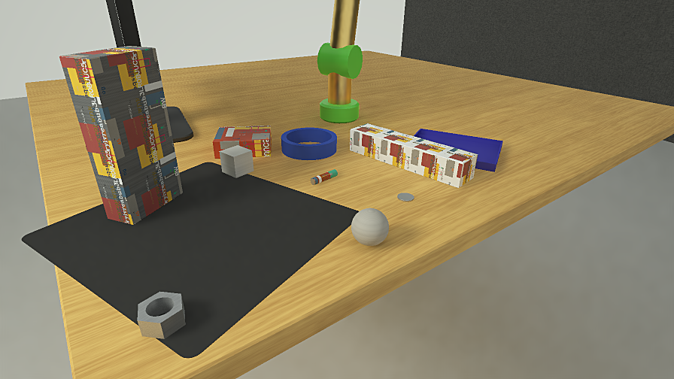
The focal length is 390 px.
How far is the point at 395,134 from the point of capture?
24.27 inches

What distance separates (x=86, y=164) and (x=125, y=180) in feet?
0.76

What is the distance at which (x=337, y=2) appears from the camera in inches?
28.52

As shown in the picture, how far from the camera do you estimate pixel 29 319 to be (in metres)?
1.28

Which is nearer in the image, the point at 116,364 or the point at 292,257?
the point at 116,364

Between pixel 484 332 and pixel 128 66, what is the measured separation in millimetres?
1259

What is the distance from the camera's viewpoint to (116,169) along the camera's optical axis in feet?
1.35

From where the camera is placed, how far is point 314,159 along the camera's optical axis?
0.62m

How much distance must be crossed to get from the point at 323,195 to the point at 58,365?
112.8cm

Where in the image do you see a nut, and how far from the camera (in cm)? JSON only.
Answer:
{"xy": [159, 307], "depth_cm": 31.9}

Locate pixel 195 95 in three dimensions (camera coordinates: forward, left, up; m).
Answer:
(0.977, 0.357, 0.236)

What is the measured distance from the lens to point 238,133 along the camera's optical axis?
0.64 metres

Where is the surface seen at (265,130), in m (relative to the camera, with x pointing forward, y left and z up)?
(0.656, 0.120, 0.100)

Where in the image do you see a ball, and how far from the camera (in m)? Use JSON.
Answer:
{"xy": [370, 226], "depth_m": 0.390}

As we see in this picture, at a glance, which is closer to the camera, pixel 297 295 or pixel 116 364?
pixel 116 364

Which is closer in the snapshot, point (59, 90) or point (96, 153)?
point (96, 153)

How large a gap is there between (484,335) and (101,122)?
4.076 feet

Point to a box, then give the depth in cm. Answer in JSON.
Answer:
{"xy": [414, 154], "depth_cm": 56.8}

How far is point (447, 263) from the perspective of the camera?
5.186 ft

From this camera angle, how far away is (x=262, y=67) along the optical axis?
1.35 metres
